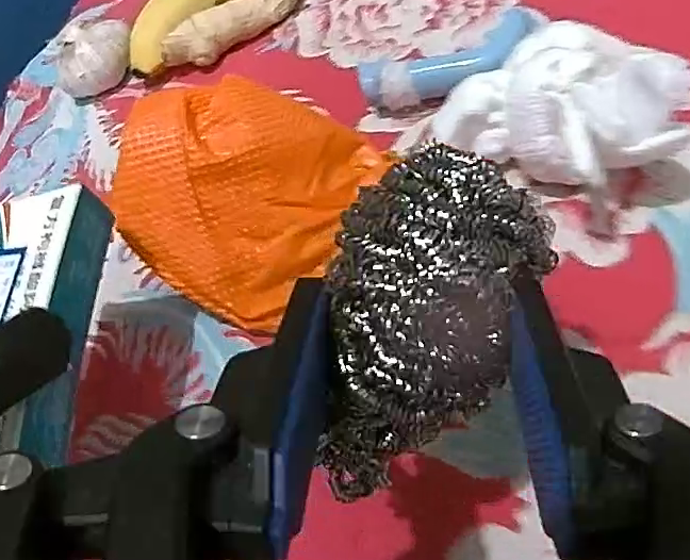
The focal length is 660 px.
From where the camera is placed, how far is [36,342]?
15.5cm

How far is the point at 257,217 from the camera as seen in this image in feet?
0.71

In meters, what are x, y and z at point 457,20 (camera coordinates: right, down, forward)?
(0.051, -0.118, 0.279)

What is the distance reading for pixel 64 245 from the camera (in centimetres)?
18.0

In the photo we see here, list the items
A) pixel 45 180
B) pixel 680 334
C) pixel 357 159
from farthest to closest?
pixel 45 180
pixel 357 159
pixel 680 334

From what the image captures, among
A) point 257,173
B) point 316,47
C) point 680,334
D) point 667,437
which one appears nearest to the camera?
point 667,437

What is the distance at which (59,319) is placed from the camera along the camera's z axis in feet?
0.53

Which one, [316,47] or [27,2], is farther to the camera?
[27,2]

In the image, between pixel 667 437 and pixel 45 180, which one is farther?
pixel 45 180

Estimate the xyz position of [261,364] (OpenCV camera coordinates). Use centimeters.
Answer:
(-1.3, 1.3, 10.2)

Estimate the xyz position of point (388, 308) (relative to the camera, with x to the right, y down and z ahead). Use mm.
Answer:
(8, 5, 119)

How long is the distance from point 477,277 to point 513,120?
0.313 feet

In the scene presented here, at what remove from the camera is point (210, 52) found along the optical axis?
1.074 feet

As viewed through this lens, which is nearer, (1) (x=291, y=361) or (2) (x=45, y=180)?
(1) (x=291, y=361)

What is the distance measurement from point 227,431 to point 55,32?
24.42 inches

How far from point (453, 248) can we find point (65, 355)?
106 mm

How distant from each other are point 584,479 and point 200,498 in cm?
4.7

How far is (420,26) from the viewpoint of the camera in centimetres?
28.7

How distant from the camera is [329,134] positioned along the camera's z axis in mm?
230

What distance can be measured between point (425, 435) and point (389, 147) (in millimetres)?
154

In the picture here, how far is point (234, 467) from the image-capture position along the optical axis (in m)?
0.08

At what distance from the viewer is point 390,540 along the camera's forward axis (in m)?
0.17

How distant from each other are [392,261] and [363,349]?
0.69 inches
